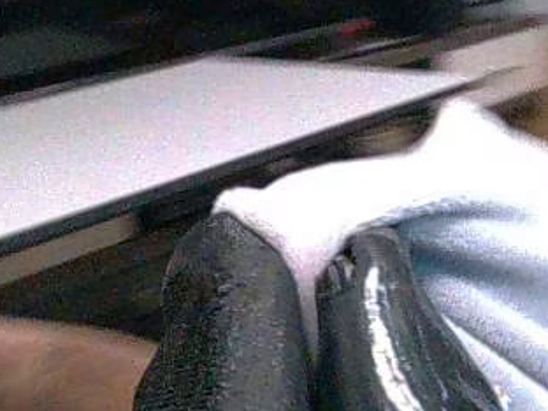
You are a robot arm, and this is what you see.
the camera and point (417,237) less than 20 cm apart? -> Yes.
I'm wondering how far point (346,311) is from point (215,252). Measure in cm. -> 1.6 cm.
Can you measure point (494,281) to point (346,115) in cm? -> 88.0 cm.
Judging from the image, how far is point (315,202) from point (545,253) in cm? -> 3.7 cm.
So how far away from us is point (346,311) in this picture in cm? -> 7.2 cm.
